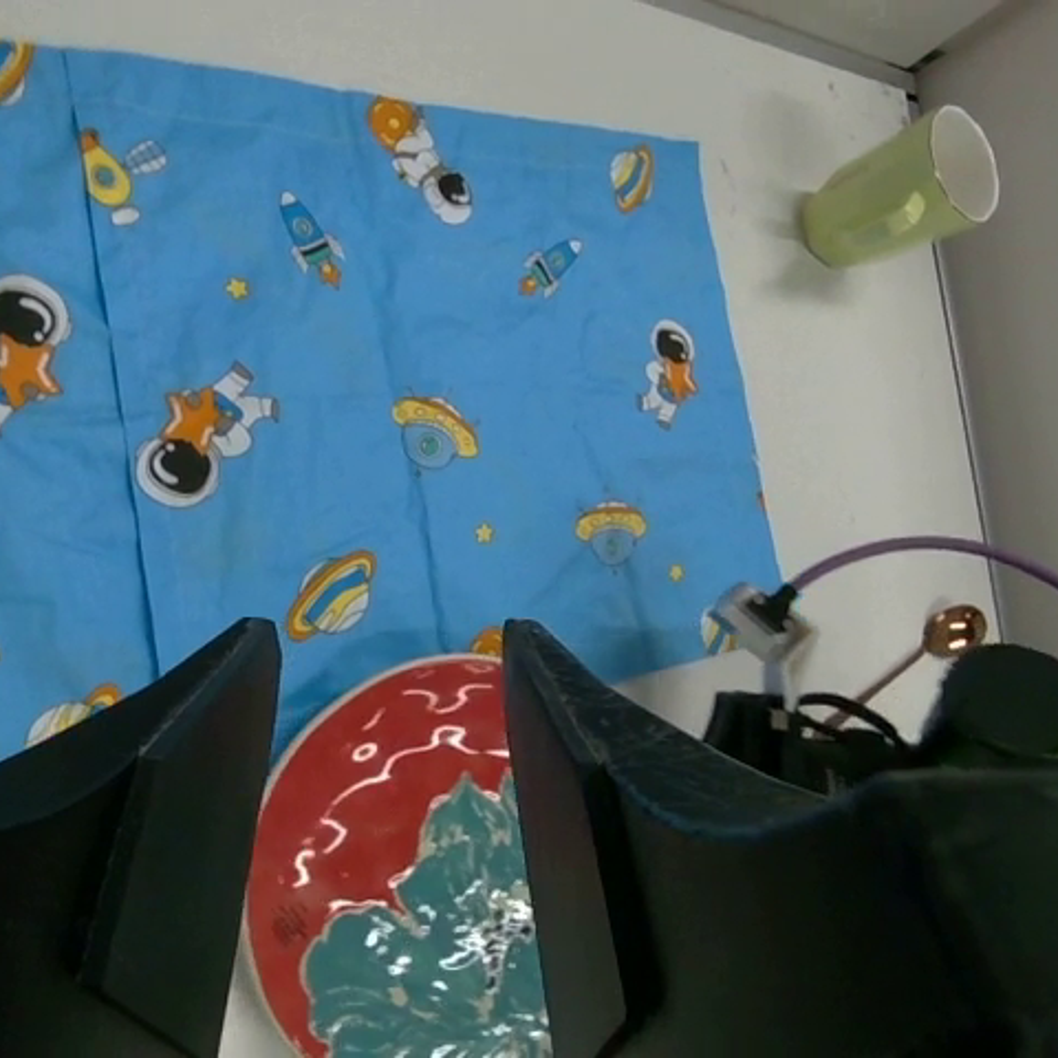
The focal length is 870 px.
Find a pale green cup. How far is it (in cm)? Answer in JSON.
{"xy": [929, 186], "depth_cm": 57.1}
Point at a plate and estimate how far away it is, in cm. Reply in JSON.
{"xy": [391, 924], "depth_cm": 42.2}
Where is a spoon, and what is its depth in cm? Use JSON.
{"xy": [953, 629], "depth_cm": 68.5}
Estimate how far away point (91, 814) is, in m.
0.07
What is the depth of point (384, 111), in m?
0.49
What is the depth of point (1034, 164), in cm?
74.2
